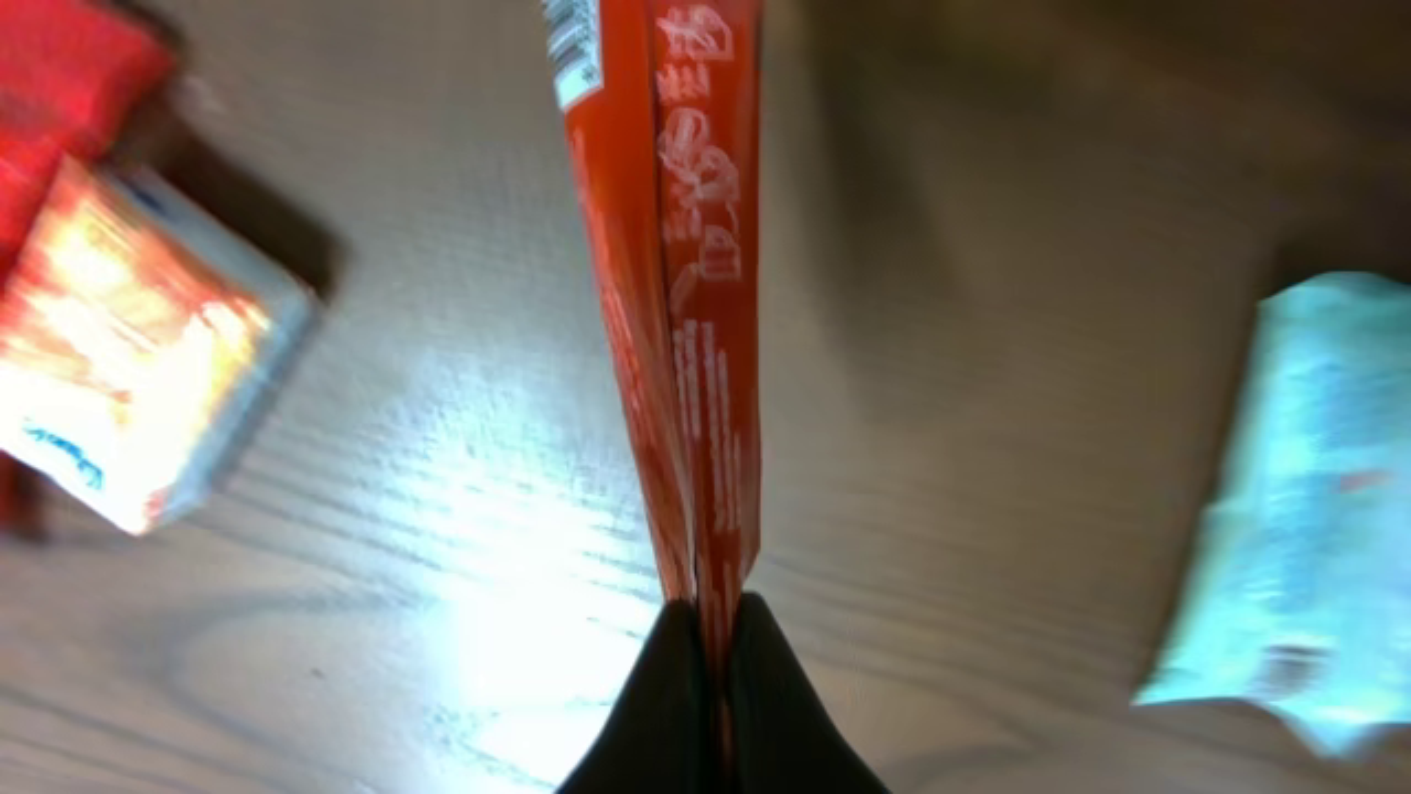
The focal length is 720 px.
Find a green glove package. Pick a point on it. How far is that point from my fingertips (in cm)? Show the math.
Where the fingertips would meet: pixel (697, 656), depth: about 9.5 cm
Green glove package: pixel (1290, 638), depth: about 18.8 cm
Forward = object depth - fingertip depth = 18.8 - 9.5 = 9.3 cm
Right of the fingertips: about 15.7 cm
Down from the fingertips: about 3.0 cm
Distance = sqrt(forward^2 + right^2 + down^2) = sqrt(9.3^2 + 15.7^2 + 3.0^2) = 18.5 cm
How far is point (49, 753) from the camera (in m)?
0.231
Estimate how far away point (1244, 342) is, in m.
0.187
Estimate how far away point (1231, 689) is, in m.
0.201
